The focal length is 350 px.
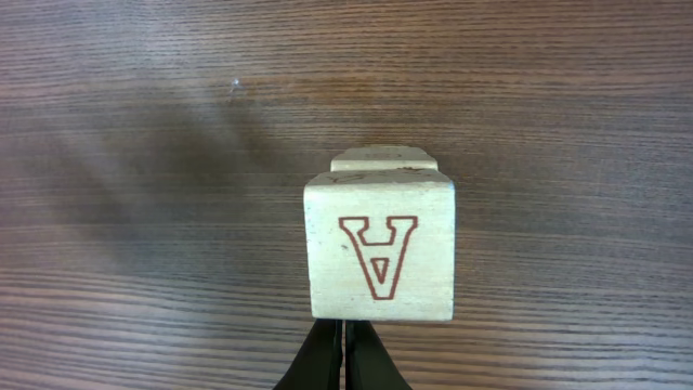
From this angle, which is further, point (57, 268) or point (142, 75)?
point (57, 268)

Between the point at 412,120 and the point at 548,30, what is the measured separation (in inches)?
3.50

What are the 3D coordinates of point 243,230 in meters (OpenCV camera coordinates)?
(-0.067, 0.024, 0.235)

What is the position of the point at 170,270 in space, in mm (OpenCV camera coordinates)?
(-122, 54, 246)

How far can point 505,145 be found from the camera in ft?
0.683

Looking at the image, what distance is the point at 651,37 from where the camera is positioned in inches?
7.49

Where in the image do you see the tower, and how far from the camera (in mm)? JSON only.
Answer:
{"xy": [379, 251], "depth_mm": 72}

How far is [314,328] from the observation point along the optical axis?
0.257ft

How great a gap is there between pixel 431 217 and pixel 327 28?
173mm

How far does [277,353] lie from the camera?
0.819 ft

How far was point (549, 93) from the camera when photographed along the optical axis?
0.658 feet

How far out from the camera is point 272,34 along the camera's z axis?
0.210 m

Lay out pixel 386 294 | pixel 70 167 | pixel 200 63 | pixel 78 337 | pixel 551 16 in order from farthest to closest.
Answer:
pixel 78 337, pixel 70 167, pixel 200 63, pixel 551 16, pixel 386 294

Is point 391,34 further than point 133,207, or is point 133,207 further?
point 133,207

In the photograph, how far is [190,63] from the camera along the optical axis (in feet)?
0.717

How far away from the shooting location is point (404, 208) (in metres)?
0.070

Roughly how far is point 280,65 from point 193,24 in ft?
0.198

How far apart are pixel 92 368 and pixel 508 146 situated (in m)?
0.341
